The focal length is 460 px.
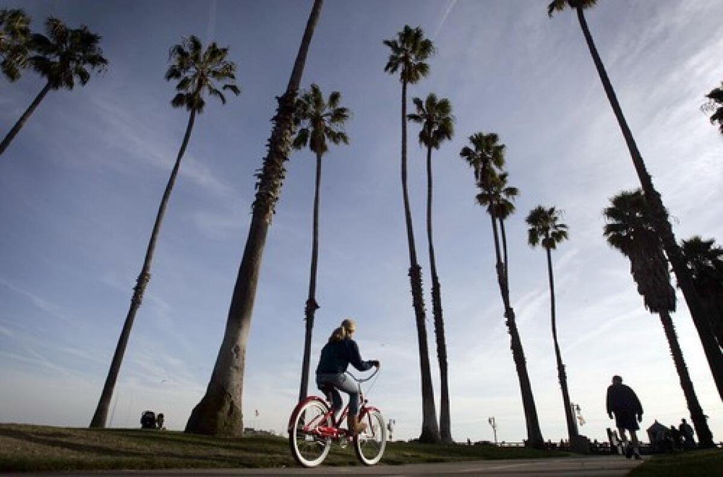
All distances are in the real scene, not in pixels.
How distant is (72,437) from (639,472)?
8.33m

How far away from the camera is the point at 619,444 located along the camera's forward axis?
15.2 meters

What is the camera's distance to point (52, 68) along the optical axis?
992 inches

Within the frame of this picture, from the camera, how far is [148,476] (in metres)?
4.37

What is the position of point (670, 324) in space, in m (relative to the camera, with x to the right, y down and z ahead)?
(18.71, 5.19, 28.09)

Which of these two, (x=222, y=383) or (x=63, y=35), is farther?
(x=63, y=35)

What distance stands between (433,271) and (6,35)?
26384mm

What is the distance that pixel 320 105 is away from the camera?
32906 mm

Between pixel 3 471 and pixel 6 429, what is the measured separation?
4.14 metres

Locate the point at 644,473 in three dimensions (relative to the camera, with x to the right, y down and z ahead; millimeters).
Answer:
(2916, 2414, 4777)

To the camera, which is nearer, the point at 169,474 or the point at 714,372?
the point at 169,474

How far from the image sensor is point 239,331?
10945mm

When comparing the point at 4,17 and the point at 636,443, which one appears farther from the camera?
the point at 4,17

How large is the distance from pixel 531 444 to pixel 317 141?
23.3m

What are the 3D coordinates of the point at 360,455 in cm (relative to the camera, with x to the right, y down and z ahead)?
(-1, 332, 713)

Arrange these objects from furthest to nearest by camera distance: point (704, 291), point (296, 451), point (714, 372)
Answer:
1. point (704, 291)
2. point (714, 372)
3. point (296, 451)

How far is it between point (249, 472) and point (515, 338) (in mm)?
25465

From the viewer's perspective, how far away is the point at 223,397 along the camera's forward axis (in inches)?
404

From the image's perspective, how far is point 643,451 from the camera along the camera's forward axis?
2098cm

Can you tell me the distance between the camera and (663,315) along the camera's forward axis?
28750mm

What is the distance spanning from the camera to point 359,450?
7145mm

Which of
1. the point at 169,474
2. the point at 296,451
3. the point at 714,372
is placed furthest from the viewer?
the point at 714,372

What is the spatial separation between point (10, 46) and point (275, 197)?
22166mm
